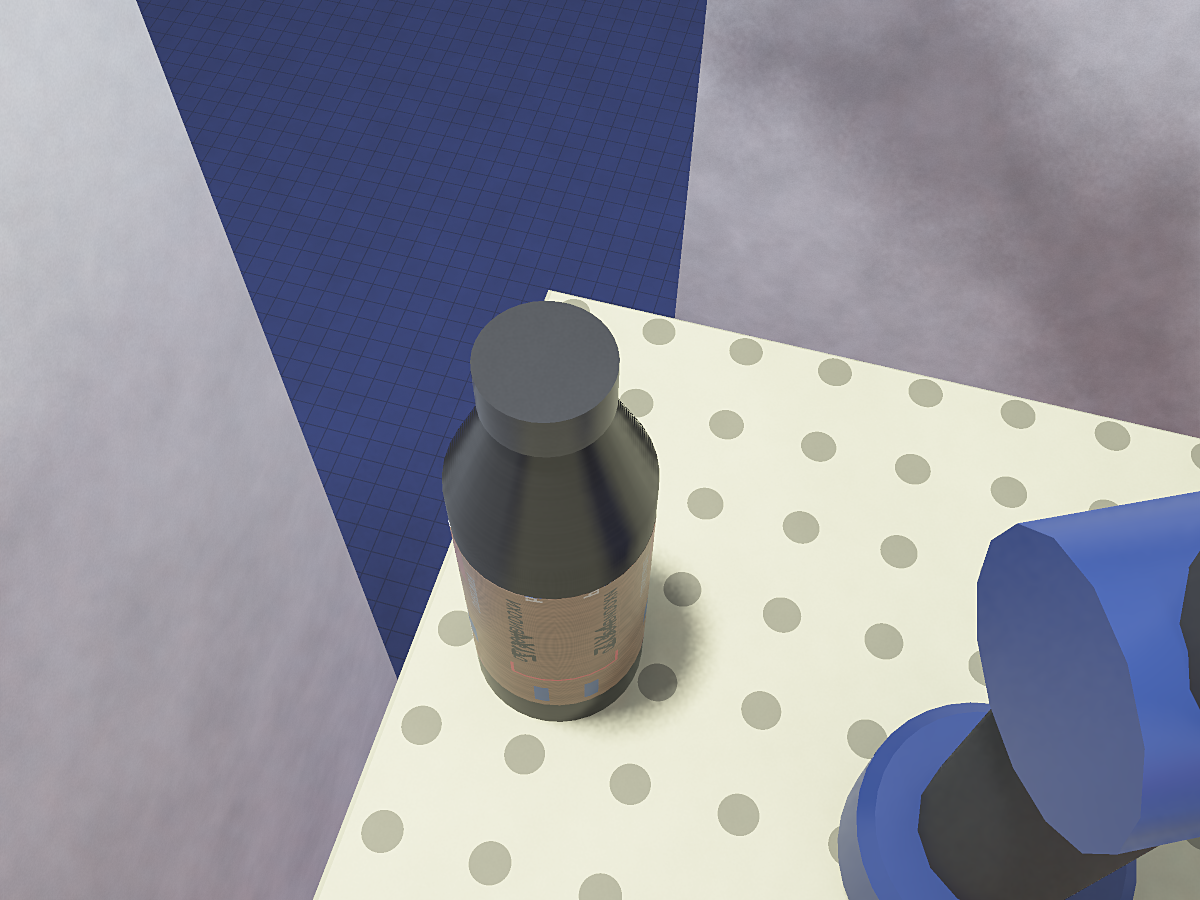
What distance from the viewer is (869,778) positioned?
0.31 meters

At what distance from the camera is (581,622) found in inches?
11.50

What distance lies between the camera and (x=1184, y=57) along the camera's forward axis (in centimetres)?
68.8

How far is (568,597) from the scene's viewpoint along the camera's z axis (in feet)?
0.91

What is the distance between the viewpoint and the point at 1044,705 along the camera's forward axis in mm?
200

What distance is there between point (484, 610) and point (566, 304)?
3.58 inches

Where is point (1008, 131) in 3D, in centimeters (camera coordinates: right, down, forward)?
(26.1, -20.4, 76.5)

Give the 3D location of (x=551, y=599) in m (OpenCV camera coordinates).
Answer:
(-0.011, 0.035, 0.278)

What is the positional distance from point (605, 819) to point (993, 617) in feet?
0.53

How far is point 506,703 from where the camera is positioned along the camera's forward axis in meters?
0.35

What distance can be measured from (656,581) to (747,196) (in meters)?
0.56

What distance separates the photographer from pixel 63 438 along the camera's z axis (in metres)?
0.41

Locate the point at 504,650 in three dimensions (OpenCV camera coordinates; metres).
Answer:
(-0.025, 0.053, 0.315)

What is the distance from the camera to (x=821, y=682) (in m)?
0.36

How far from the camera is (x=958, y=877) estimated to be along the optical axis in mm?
287

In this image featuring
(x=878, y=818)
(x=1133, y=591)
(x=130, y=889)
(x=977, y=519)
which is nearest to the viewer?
(x=1133, y=591)

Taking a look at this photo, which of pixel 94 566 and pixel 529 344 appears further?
pixel 94 566

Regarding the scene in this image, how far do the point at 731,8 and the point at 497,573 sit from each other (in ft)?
1.87

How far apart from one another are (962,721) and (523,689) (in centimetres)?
11.9

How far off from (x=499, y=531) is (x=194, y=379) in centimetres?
27.2

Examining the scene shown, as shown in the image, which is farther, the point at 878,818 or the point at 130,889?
the point at 130,889

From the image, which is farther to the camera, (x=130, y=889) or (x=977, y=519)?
(x=130, y=889)

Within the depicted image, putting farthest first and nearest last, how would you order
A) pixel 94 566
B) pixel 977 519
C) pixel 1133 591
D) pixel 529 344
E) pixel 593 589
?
1. pixel 94 566
2. pixel 977 519
3. pixel 593 589
4. pixel 529 344
5. pixel 1133 591
